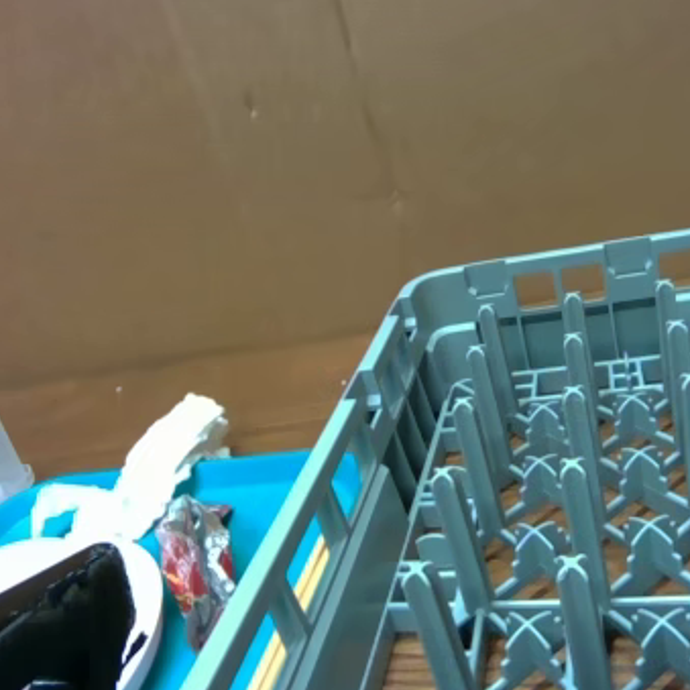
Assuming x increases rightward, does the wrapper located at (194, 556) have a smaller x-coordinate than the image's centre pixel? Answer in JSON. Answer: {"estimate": "yes"}
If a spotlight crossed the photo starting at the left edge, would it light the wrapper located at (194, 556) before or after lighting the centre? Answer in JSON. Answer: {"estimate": "before"}
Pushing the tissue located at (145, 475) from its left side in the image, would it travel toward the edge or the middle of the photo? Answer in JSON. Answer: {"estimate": "the middle"}
